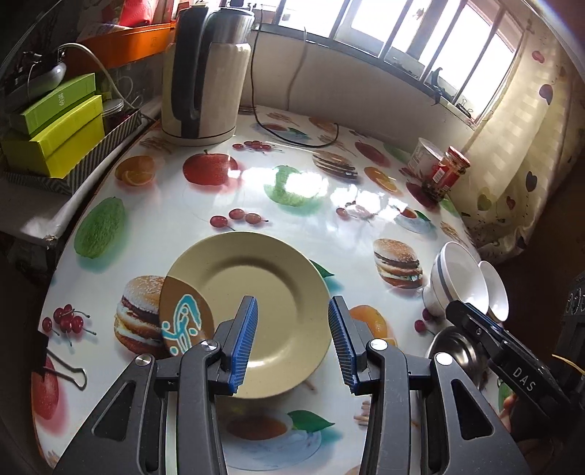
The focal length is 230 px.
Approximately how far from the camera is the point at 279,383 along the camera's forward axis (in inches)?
5.91

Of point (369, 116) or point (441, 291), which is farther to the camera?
point (369, 116)

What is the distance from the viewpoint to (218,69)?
0.766 ft

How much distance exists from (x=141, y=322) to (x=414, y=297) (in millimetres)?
328

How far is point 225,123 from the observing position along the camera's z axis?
32.7 centimetres

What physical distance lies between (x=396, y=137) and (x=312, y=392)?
68.1 centimetres

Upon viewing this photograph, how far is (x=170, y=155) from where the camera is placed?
297 mm

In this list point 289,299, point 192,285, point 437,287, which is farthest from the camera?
point 437,287

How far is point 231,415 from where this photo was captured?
0.15 meters

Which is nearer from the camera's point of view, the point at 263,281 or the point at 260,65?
the point at 263,281

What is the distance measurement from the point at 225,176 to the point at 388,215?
271 millimetres

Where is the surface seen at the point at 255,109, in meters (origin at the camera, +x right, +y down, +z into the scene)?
(-0.085, -0.328, 0.468)

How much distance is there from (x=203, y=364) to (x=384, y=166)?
528 millimetres

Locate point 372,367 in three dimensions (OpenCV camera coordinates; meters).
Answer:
(0.029, 0.044, 0.068)

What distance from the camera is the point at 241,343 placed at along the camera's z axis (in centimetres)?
8.2

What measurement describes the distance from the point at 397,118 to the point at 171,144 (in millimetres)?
588

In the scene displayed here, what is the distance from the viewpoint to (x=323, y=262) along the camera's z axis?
0.26 metres

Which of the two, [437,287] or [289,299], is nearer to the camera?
[289,299]

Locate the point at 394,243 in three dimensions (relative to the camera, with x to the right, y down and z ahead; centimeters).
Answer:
(16.0, -0.2, 32.0)

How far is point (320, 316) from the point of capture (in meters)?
0.19

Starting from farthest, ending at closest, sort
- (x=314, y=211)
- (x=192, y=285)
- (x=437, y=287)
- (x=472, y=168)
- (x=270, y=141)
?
(x=472, y=168)
(x=270, y=141)
(x=314, y=211)
(x=437, y=287)
(x=192, y=285)

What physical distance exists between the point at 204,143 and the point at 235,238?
8.72 inches

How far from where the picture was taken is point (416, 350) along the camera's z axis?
225 millimetres
